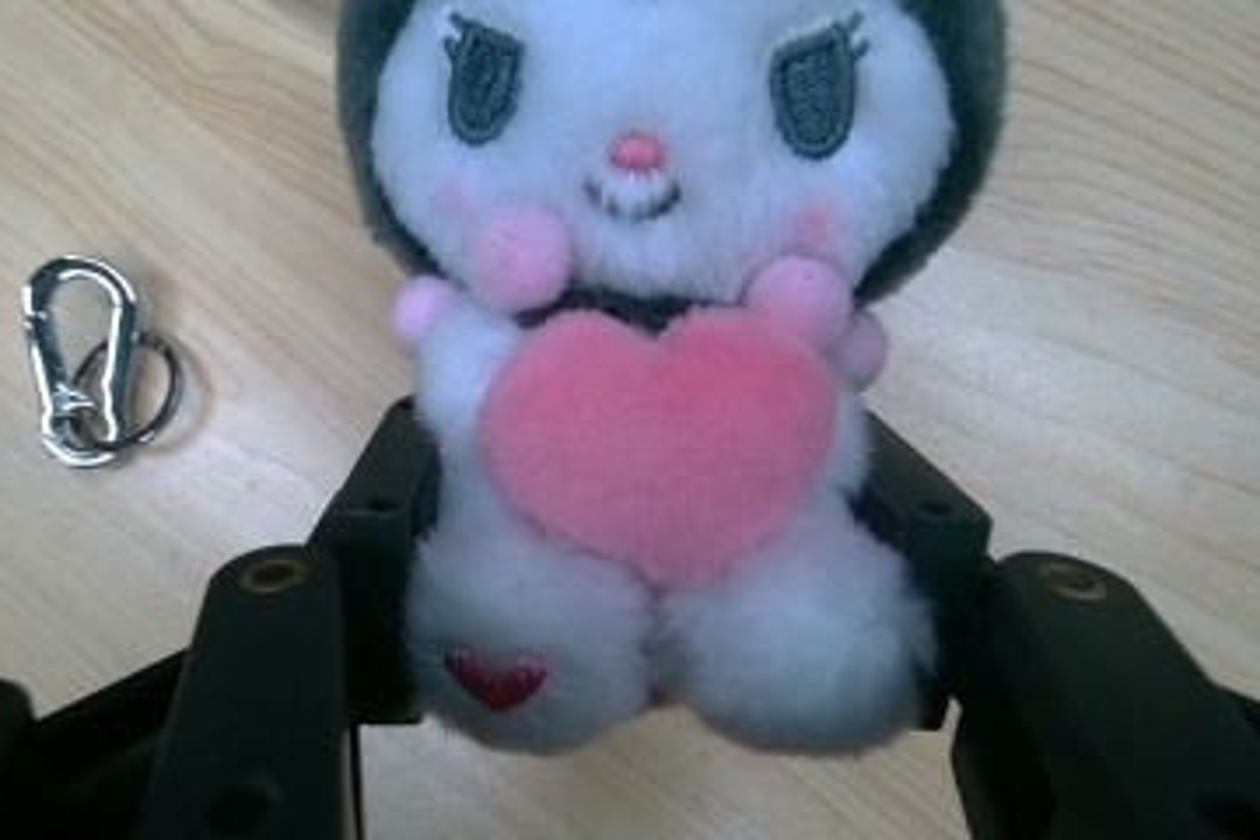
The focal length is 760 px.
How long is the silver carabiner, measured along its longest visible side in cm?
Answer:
4.4 centimetres
